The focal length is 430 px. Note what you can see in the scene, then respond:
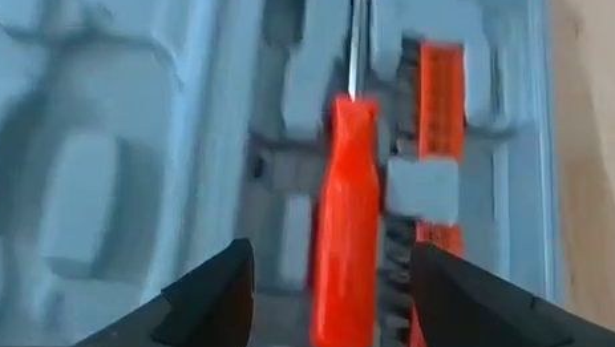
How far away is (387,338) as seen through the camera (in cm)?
14.6

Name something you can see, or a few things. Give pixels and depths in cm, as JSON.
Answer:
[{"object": "red screwdriver", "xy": [344, 243], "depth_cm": 14.5}]

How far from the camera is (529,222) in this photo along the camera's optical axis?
0.169 metres

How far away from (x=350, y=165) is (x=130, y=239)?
8.0 cm

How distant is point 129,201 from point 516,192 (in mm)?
149

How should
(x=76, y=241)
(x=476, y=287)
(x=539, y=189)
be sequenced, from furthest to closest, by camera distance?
(x=539, y=189) → (x=76, y=241) → (x=476, y=287)

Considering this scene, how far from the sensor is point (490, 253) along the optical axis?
0.171 metres

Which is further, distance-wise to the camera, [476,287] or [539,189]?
[539,189]

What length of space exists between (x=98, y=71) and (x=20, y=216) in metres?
0.058

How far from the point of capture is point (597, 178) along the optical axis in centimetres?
19.3

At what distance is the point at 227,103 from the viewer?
0.518 feet

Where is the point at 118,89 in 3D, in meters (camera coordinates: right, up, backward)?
(-0.069, 0.031, -0.156)

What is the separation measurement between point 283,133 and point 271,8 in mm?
52

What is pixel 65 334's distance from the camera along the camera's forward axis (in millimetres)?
132

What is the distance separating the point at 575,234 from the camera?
0.607 ft

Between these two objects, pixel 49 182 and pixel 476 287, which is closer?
pixel 476 287

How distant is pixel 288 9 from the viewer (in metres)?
0.173

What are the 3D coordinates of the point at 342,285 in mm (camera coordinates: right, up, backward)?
(11, -37, -141)
